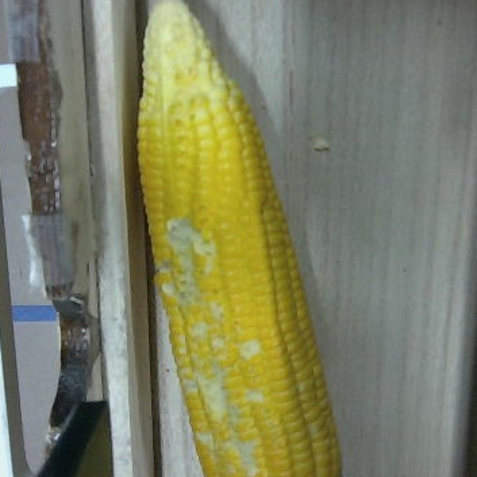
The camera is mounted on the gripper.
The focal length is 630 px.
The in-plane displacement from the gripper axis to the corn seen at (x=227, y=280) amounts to 2 cm left and 3 cm up.
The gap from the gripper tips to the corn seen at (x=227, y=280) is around 4 cm.
